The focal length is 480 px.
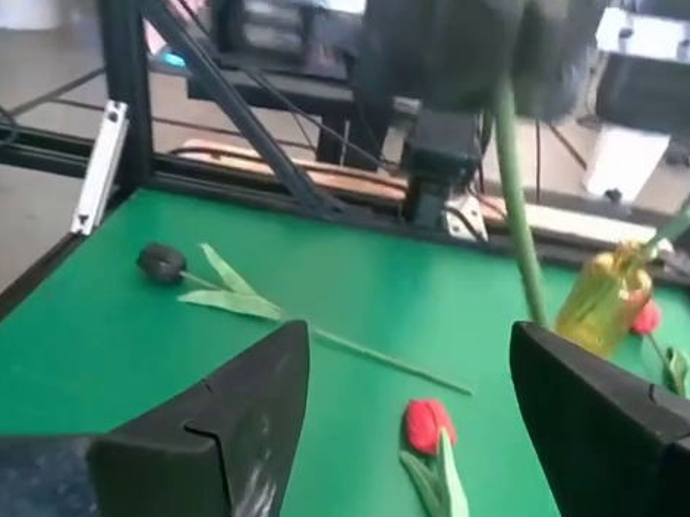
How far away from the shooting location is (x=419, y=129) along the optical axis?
538mm

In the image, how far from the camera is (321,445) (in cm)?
34.5

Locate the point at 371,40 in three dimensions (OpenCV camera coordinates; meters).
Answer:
(0.009, -0.073, 0.158)

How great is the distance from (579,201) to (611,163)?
367mm

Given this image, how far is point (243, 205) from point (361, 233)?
15.0 cm

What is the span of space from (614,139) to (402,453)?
3.234 metres

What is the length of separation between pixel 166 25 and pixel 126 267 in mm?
249

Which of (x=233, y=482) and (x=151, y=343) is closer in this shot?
(x=233, y=482)

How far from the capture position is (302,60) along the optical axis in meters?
0.175

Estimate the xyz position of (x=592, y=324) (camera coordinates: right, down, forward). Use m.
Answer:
(0.235, 0.062, 0.435)

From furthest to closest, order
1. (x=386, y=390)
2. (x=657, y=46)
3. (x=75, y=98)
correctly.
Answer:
(x=75, y=98), (x=386, y=390), (x=657, y=46)

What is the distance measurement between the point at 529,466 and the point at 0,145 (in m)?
0.694

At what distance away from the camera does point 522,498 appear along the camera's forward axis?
0.332m

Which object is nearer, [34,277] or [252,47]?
[252,47]

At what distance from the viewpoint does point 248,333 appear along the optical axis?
1.396 feet

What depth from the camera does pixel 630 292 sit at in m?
0.411

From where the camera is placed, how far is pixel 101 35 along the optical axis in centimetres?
50.3

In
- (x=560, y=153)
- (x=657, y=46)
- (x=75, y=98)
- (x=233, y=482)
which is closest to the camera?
(x=233, y=482)

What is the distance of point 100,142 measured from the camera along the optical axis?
536 millimetres

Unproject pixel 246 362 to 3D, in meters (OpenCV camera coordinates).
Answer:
(-0.017, 0.018, 0.082)

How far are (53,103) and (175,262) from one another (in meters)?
2.980

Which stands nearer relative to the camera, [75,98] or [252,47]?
[252,47]

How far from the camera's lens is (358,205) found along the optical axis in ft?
2.058
